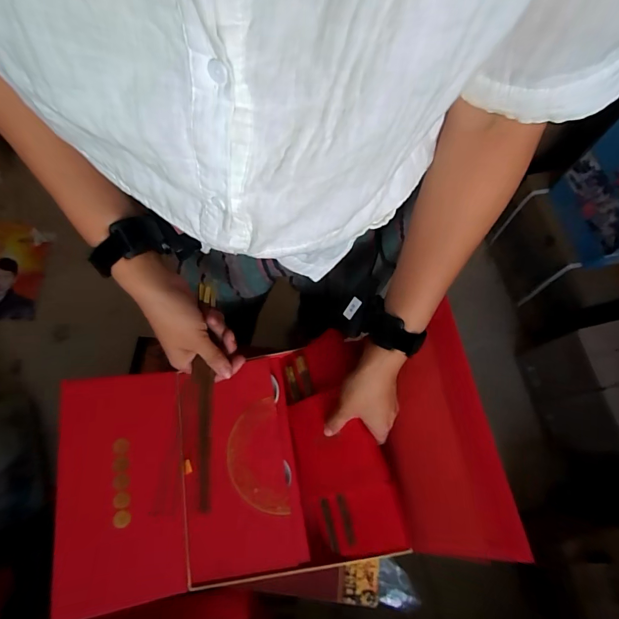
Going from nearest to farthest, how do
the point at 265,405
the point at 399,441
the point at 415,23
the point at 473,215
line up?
the point at 415,23, the point at 473,215, the point at 399,441, the point at 265,405

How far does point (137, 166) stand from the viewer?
262 millimetres

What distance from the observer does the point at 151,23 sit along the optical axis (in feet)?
0.591

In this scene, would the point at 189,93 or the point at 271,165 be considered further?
the point at 271,165

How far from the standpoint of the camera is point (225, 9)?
0.561 ft

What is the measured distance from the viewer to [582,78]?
0.248m

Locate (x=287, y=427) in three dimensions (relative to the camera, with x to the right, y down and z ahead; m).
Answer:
(-0.032, 0.170, 0.531)

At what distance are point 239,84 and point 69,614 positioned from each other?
556 mm

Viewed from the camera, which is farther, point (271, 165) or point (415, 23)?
point (271, 165)

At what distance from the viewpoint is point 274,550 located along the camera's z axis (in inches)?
18.59

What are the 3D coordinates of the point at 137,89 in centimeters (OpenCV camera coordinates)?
(-9.1, -11.5, 20.3)

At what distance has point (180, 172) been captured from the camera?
0.783 feet

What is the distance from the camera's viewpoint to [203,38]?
0.594 ft

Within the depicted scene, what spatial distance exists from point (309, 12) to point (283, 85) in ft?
0.110

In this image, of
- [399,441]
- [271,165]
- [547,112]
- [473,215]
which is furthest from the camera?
[399,441]

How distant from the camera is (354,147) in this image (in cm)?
20.7

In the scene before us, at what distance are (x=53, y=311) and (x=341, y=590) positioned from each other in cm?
133.1

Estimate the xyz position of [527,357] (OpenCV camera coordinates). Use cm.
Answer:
(74.0, 17.0, 130.2)

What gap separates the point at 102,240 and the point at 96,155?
0.338ft

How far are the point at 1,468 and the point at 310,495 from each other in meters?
0.916

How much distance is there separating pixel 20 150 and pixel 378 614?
141.6 centimetres

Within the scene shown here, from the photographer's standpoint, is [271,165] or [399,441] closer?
[271,165]

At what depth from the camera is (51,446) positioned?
3.660 ft
